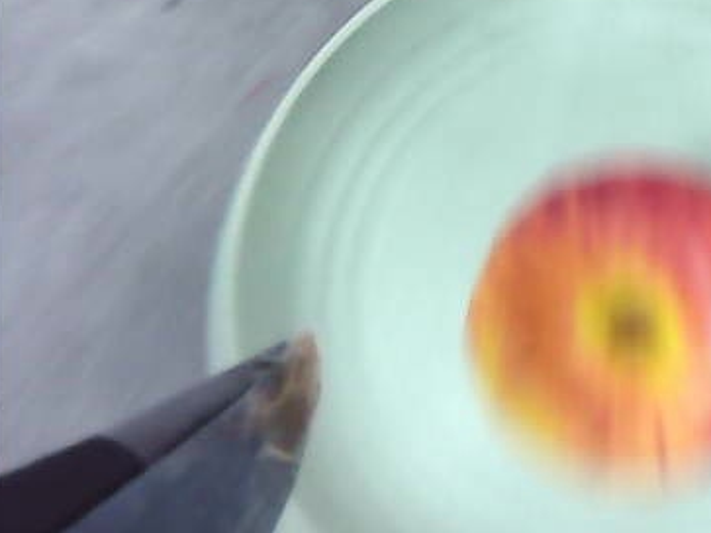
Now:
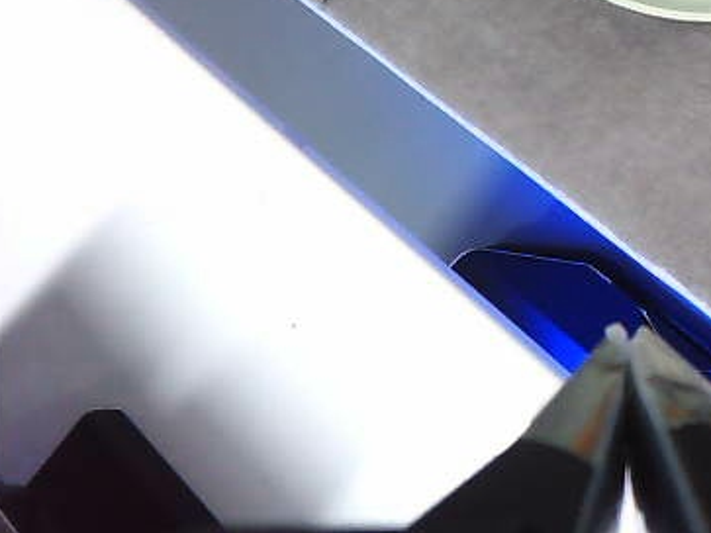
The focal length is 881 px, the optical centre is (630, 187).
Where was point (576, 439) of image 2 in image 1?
on the gripper
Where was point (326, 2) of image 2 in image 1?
out of view
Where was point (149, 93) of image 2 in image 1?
out of view
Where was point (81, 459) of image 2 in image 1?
out of view
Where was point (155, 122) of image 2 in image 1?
out of view
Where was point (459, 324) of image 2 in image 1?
out of view
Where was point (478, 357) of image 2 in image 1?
out of view
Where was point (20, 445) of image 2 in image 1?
out of view
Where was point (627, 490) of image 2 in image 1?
moved
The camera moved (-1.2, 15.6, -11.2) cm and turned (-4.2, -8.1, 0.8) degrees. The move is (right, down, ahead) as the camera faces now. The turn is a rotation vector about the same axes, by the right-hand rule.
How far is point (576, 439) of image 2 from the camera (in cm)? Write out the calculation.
In image 1: it moves with the camera, so can't triangulate
Depth by eye ~ 9.7 cm
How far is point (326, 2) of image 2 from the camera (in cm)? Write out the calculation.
In image 1: out of view, so can't triangulate
Depth by eye ~ 37.9 cm
